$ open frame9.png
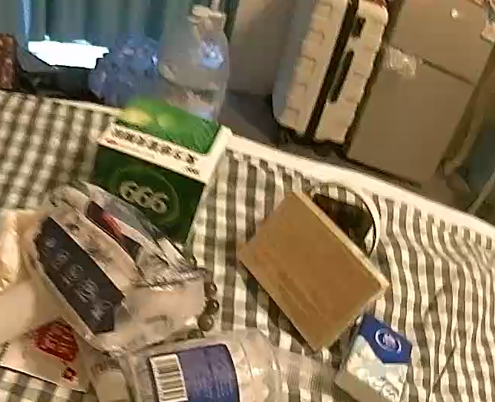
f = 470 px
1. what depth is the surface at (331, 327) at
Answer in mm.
about 313 mm
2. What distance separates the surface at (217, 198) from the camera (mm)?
about 400 mm
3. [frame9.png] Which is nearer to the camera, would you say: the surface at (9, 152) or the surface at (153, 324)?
the surface at (153, 324)
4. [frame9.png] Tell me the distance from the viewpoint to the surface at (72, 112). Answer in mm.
about 407 mm
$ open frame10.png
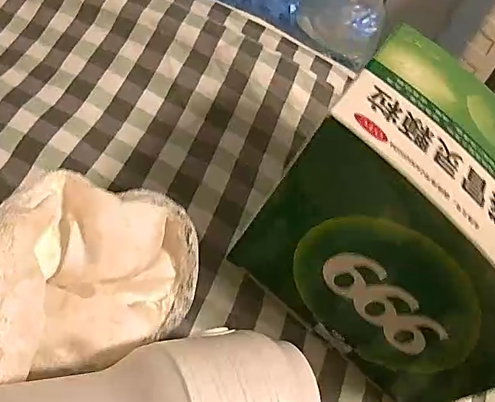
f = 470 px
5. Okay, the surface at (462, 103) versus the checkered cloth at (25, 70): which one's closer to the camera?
the surface at (462, 103)
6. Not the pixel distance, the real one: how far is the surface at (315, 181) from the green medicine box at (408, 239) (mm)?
about 27 mm
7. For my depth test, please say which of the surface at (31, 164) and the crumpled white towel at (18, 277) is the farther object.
the surface at (31, 164)
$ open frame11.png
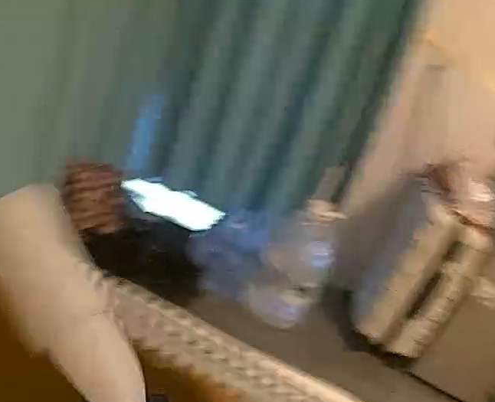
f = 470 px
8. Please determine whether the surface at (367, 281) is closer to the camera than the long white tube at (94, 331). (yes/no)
no
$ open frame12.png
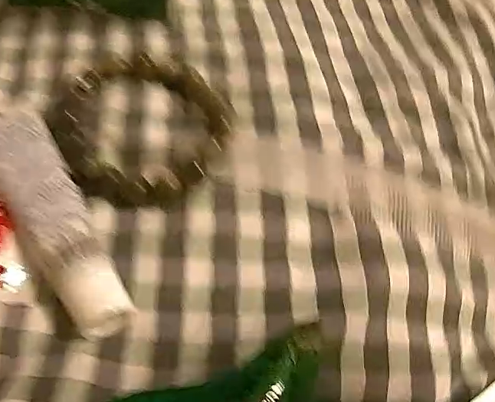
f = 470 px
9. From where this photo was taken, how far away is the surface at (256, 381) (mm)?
about 128 mm
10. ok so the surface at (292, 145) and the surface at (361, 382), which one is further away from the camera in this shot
the surface at (292, 145)
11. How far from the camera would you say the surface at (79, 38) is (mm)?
about 206 mm
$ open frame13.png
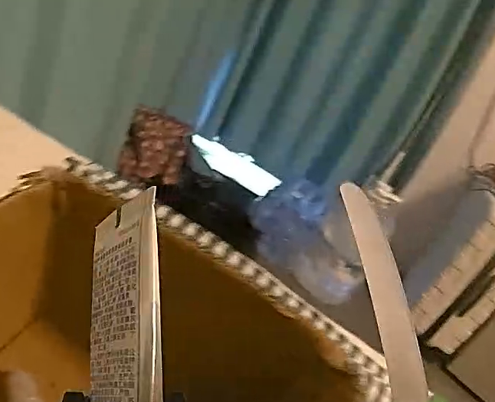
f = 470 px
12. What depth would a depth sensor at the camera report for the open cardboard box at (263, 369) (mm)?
about 273 mm
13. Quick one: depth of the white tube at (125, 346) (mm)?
about 102 mm
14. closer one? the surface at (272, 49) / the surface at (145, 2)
the surface at (145, 2)
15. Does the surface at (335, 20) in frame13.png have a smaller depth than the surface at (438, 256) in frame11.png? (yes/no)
no
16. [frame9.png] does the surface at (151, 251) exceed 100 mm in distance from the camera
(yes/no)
yes
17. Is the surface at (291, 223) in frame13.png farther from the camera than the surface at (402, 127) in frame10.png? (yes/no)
yes
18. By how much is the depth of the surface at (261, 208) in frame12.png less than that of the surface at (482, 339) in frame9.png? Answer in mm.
201 mm
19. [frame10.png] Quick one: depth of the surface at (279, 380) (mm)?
about 101 mm
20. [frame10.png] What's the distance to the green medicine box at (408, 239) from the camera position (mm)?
about 112 mm
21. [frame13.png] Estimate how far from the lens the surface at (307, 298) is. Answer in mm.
about 1613 mm
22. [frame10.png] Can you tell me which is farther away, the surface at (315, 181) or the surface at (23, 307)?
the surface at (315, 181)
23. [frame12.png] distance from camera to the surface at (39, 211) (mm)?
about 150 mm
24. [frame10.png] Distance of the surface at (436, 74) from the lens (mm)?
about 134 mm
